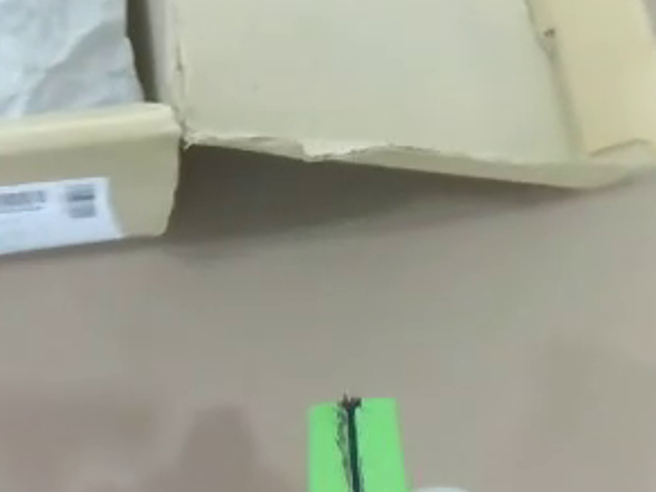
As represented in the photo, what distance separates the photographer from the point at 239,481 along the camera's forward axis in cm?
27.3

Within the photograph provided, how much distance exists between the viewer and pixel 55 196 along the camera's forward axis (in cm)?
19.6

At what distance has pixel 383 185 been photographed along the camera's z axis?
12.14 inches

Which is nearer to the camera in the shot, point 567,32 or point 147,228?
point 147,228

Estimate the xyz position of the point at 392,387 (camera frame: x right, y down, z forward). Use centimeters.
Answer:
(2.4, 5.2, 29.4)

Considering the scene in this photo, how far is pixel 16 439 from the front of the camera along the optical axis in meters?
0.258

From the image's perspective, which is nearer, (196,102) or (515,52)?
(196,102)

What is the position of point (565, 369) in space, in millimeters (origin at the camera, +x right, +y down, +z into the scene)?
(95, 49, 312)

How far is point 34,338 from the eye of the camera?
0.266 metres

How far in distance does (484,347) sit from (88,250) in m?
0.151

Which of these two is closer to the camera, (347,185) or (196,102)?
(196,102)

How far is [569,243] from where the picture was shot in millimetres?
323

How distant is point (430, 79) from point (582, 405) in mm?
149

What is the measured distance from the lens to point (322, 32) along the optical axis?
213 mm

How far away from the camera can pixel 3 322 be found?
0.868ft

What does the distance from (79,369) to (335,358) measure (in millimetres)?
91

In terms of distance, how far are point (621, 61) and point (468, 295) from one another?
0.117 metres
